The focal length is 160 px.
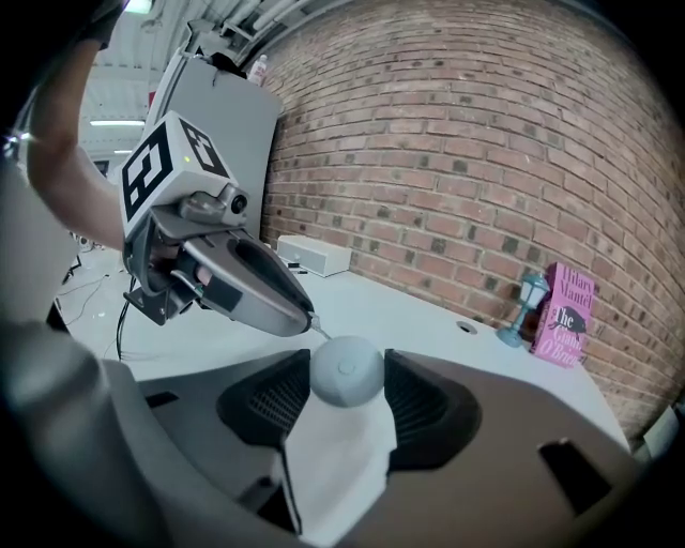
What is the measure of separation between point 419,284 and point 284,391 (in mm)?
476

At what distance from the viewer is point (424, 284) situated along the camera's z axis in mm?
462

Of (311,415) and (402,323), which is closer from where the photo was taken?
(311,415)

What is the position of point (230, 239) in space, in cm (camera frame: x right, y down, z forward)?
(-9.7, -2.8, 11.6)

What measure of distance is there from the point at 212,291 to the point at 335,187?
22.86 inches

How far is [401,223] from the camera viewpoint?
0.47 m

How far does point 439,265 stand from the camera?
430 mm

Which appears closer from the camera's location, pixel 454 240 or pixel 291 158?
pixel 454 240

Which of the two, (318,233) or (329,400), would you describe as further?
(318,233)

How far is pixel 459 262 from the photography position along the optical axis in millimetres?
398

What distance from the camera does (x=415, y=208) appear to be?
1.428ft

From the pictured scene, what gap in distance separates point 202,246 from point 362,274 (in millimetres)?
509

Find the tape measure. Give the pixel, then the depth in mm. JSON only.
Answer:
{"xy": [346, 370], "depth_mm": 89}

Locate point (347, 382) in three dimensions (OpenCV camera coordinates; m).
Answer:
(0.000, 0.064, 0.083)

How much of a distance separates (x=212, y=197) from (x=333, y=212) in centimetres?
51.7

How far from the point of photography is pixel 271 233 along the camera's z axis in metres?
0.82

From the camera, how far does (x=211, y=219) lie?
99 mm

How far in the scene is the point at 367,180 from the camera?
19.43 inches
